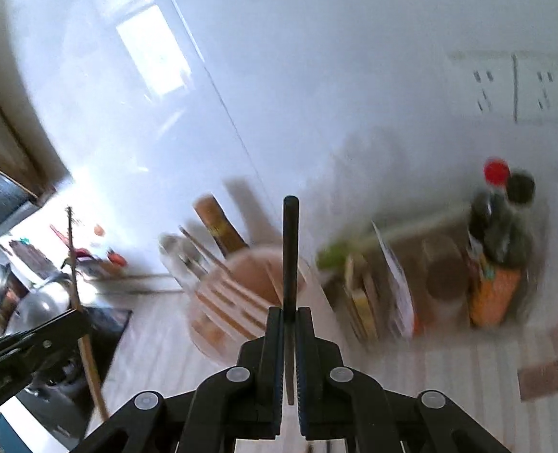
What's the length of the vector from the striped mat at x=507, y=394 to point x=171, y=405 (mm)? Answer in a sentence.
It's about 404 millimeters.
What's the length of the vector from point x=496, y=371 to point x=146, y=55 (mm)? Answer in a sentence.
It's about 584 millimeters.
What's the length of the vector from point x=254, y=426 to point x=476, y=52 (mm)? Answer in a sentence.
It's about 330 millimeters.
